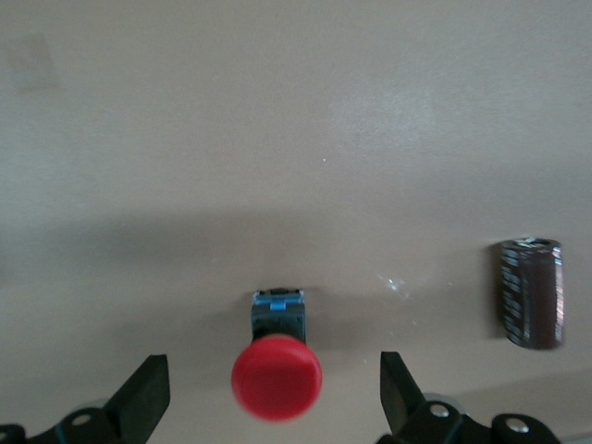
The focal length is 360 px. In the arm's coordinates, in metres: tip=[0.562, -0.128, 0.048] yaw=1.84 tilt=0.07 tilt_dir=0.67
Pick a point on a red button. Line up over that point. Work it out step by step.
Red button: pixel (276, 377)
Where the gripper would land: (276, 361)
Error right in the image ≈ 0.000 m
Error up in the image ≈ 0.001 m
Image right, in the arm's axes = (cos(yaw), sin(yaw)) = (cos(1.84), sin(1.84)) = (-0.266, 0.964)
Image up, in the arm's axes = (-sin(yaw), cos(yaw)) = (-0.964, -0.266)
Move = error right × image right + error up × image up = 0.000 × (-0.266, 0.964) + 0.001 × (-0.964, -0.266) = (-0.001, 0.000) m
New position = tip + move = (0.562, -0.128) + (-0.001, 0.000) = (0.561, -0.128) m
Length of the move = √((-0.001)² + 0.000²) = 0.001 m
Lined up before moving (within 0.02 m)? 0.001 < 0.02, so yes
